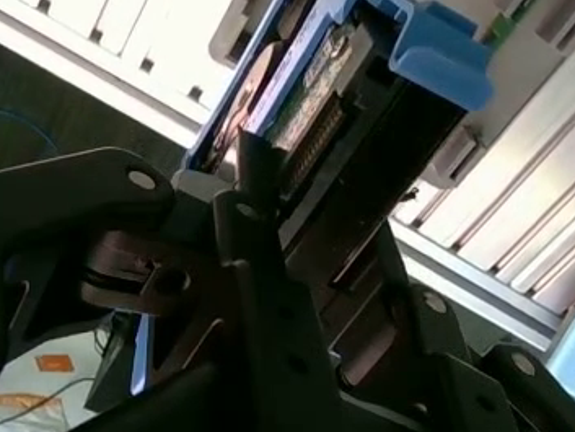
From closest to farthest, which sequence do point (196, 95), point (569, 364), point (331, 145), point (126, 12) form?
point (331, 145)
point (126, 12)
point (196, 95)
point (569, 364)

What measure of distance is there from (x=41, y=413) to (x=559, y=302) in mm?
1405

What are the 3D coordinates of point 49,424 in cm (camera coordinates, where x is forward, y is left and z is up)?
(159.6, 61.3, -53.7)

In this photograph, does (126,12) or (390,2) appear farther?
(126,12)

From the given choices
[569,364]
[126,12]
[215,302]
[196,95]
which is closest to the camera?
[215,302]

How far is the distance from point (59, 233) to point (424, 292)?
0.072 m

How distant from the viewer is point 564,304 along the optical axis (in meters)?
0.543

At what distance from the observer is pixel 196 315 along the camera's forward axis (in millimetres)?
105

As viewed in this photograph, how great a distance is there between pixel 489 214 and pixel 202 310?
1.436 feet

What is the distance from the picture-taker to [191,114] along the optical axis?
1.556 feet

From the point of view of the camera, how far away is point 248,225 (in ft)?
0.363

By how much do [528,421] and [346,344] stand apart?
0.037 meters

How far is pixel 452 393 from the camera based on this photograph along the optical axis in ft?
0.311

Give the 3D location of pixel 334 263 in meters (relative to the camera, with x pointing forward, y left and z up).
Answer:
(0.138, -0.010, -0.010)

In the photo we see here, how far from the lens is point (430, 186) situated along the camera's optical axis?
497 millimetres

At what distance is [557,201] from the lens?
0.498 m

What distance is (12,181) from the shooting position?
9.4 centimetres

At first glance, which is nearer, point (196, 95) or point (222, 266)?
point (222, 266)

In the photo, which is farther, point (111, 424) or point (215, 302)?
point (215, 302)

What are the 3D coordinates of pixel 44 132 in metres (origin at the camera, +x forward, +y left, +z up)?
(1.339, 0.512, 0.175)

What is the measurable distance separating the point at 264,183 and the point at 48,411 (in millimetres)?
1639

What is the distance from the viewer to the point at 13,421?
5.214ft

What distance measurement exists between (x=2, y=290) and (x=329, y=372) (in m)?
0.043
